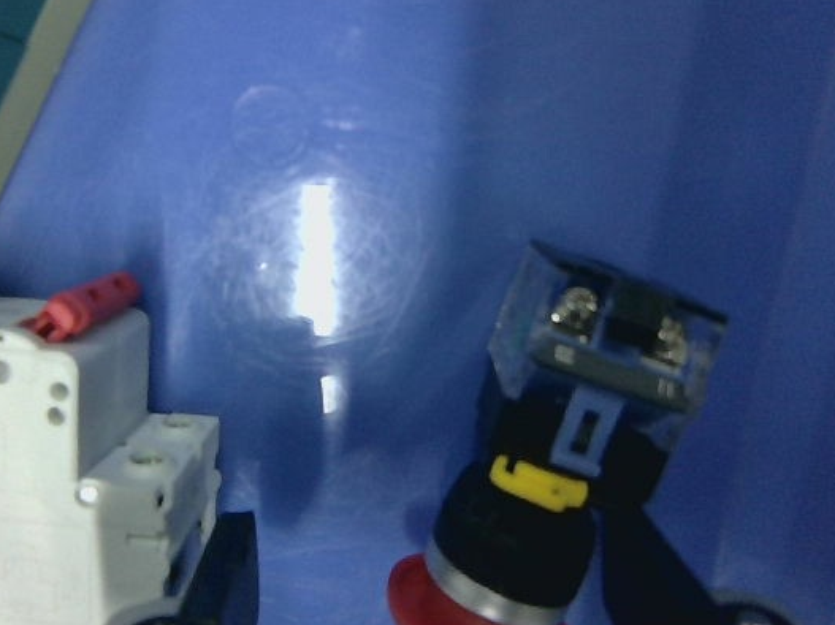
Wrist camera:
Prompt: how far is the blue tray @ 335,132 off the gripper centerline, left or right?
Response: 1.9cm to the left.

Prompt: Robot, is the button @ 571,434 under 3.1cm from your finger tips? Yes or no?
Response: No.

